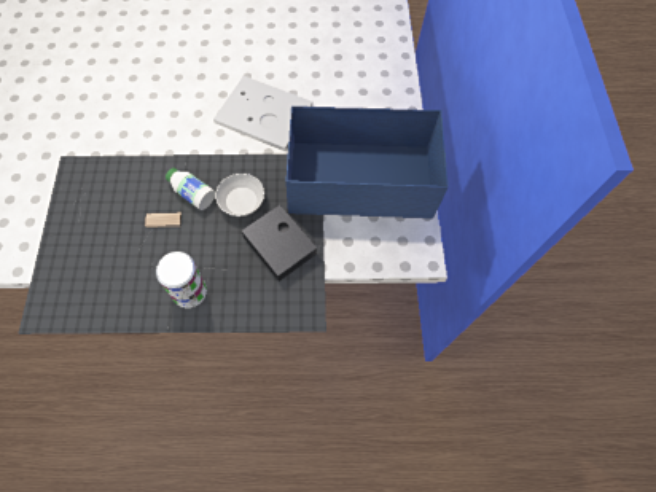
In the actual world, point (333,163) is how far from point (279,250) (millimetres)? 245 mm
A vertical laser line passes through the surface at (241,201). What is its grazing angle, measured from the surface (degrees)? 90°
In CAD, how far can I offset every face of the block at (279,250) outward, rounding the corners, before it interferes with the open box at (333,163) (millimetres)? 10 mm
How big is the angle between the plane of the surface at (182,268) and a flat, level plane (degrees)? 1°
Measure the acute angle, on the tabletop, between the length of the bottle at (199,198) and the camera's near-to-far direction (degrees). 58°
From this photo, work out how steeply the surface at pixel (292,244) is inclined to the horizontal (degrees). 0°
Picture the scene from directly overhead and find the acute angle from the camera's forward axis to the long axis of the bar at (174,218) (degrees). 83°
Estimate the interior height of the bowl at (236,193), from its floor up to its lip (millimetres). 29 mm
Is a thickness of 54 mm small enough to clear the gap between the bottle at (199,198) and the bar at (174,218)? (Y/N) N
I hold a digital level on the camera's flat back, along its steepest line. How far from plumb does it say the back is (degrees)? 66°
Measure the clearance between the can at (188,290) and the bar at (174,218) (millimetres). 109 mm
